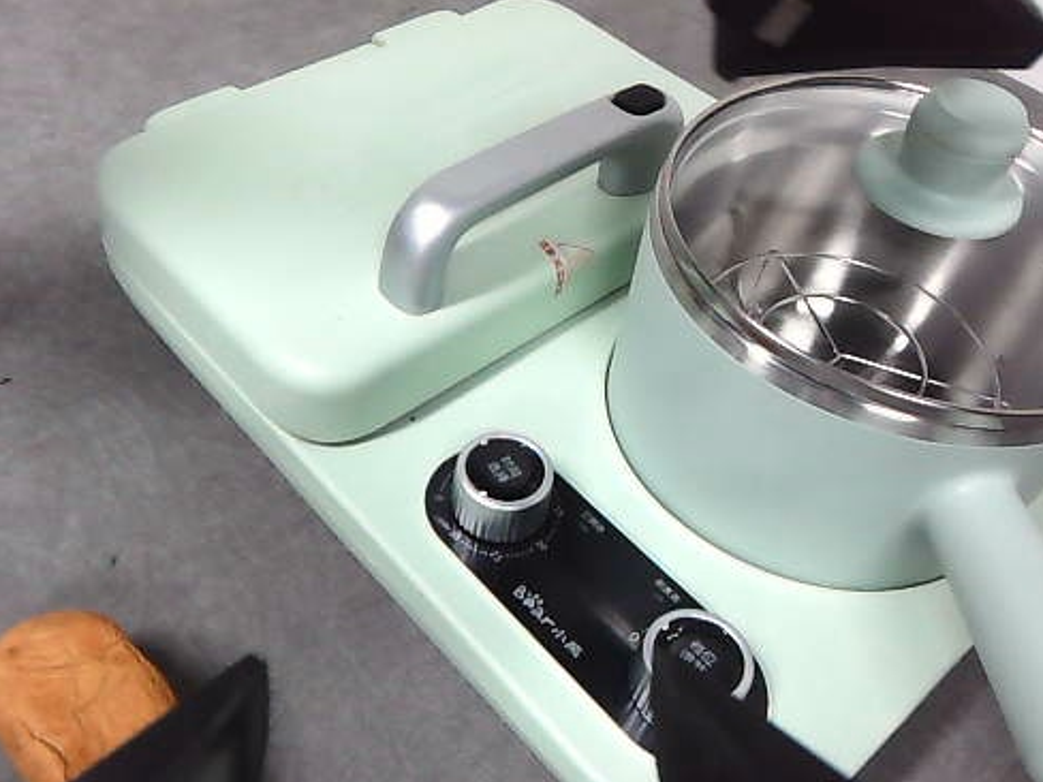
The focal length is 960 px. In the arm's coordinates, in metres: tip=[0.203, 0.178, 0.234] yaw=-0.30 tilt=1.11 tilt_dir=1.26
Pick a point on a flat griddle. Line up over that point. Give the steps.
Flat griddle: at (353, 244)
Where the gripper would land: below the image
Gap right in the image: about -0.037 m
Gap up in the image: about 0.242 m
Image right, in the arm's axes = (cos(yaw), sin(yaw)) = (cos(-0.30), sin(-0.30)) = (0.955, -0.296)
Image up, in the arm's axes = (-sin(yaw), cos(yaw)) = (0.296, 0.955)
Move = gap right * image right + gap up * image up = -0.037 * (0.955, -0.296) + 0.242 * (0.296, 0.955) = (0.036, 0.242) m
Goal = tip + move = (0.203, 0.178) + (0.036, 0.242) = (0.239, 0.420) m
Length of the move = sqrt(0.036^2 + 0.242^2) = 0.245 m
Lined up before moving (within 0.02 m)? 0.245 >= 0.02, so no
